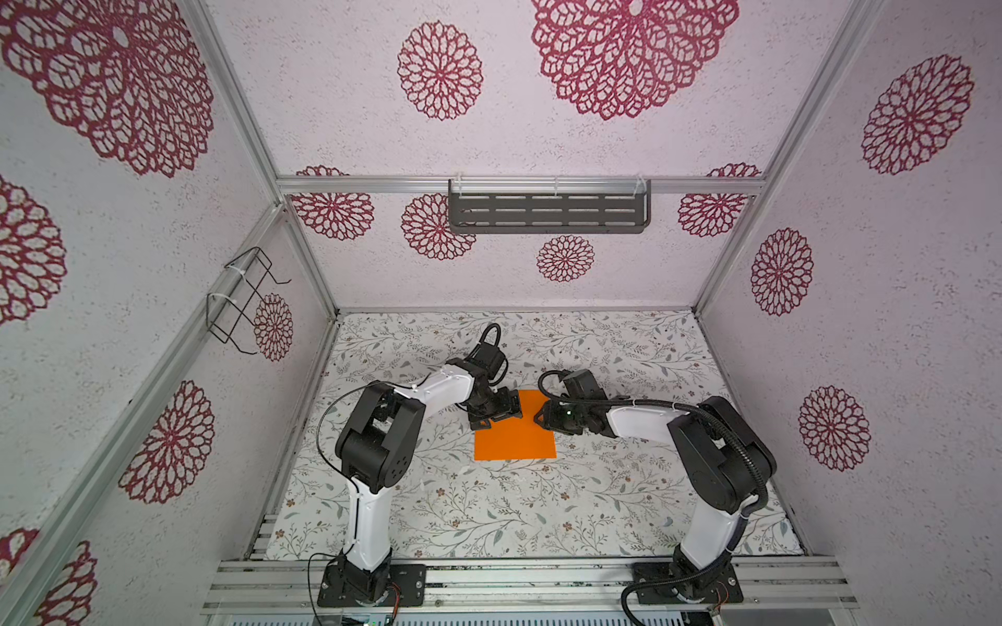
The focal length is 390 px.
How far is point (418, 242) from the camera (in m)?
1.10
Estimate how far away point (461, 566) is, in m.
0.79
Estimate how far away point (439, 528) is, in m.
0.83
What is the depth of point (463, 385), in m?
0.70
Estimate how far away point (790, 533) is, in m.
0.82
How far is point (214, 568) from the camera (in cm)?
76.7
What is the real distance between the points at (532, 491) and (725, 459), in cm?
47.0
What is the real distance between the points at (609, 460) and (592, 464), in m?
0.05
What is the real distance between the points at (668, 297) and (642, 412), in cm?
75.4
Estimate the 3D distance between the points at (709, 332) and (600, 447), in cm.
59.8
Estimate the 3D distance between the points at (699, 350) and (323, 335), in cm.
115.4
